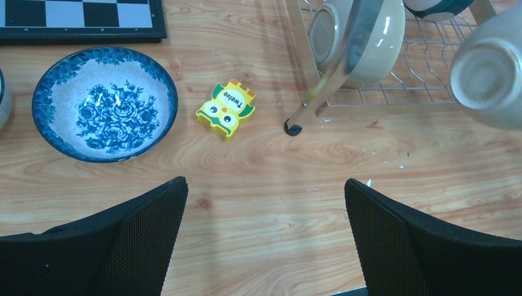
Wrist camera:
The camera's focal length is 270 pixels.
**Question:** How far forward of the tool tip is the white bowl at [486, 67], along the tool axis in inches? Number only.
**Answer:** 5.5

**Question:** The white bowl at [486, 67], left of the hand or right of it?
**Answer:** right

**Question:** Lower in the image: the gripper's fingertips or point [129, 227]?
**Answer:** point [129, 227]

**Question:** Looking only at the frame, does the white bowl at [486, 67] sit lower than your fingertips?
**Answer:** no

